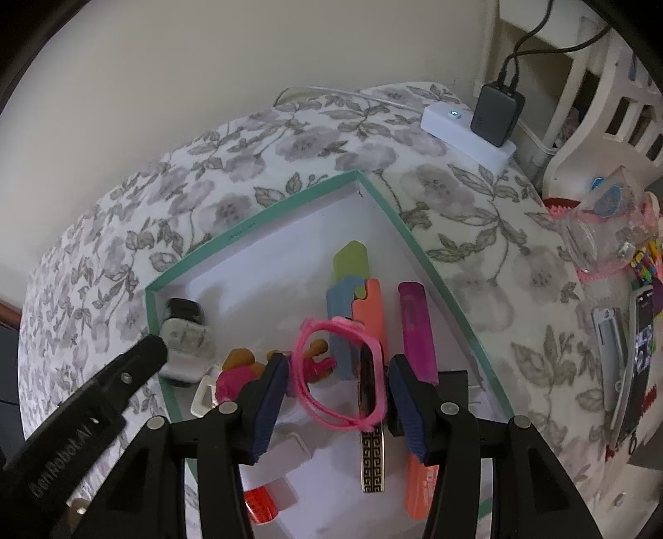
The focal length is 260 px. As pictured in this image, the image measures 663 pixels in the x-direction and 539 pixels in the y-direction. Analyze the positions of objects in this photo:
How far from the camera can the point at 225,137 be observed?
30.2cm

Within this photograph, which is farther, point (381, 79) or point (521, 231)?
point (381, 79)

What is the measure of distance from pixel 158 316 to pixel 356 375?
0.621 ft

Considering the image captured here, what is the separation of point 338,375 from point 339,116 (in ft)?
1.03

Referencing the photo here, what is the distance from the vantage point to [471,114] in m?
0.25

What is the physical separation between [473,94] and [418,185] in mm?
350

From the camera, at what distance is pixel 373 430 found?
0.469 ft

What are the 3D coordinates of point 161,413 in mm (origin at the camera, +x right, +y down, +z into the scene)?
(-170, 118, 186)

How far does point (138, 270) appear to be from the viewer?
24.5 cm

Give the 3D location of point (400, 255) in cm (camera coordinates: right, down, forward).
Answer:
(5.4, -3.0, 20.4)

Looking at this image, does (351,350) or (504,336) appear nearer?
(351,350)

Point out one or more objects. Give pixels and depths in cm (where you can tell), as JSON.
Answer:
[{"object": "white power strip", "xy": [456, 129], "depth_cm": 22.2}, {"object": "black charger", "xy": [495, 114], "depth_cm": 17.0}, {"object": "clear bag", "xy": [609, 224]}, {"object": "magenta tube", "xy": [417, 332], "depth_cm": 15.5}]

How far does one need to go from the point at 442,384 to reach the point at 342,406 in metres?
0.07

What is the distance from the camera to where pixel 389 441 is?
0.16 m

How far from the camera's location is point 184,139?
0.33m

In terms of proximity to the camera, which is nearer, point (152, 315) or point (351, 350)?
point (351, 350)

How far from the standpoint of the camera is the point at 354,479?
15.2cm

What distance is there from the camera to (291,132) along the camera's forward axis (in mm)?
280
